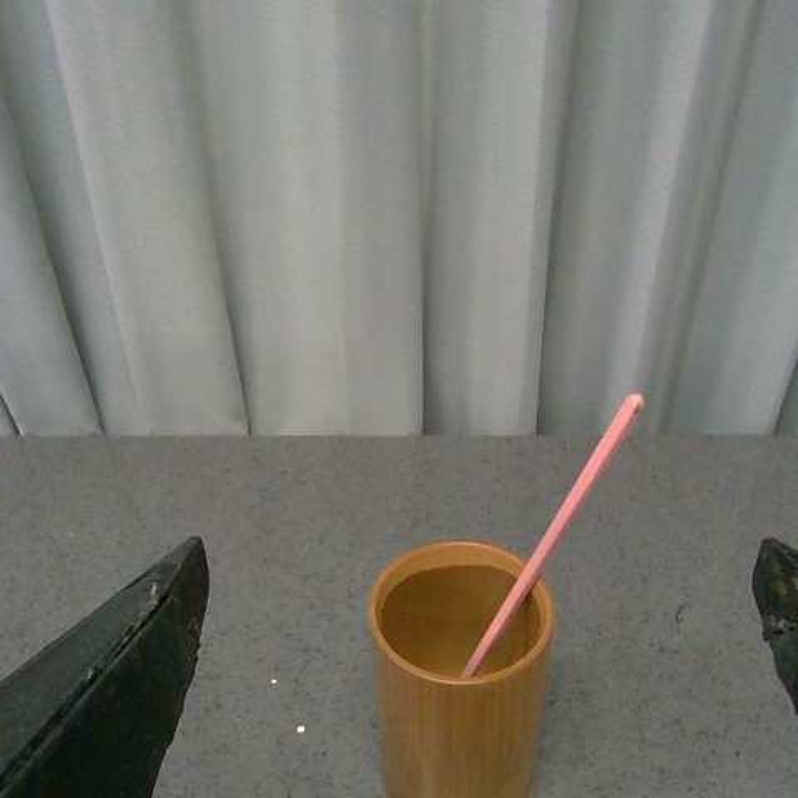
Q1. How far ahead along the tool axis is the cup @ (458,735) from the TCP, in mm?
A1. 95 mm

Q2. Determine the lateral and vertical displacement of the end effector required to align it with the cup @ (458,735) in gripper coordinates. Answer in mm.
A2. 11 mm right, 189 mm down

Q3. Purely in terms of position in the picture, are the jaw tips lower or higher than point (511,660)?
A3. higher

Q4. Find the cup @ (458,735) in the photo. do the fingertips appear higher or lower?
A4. higher

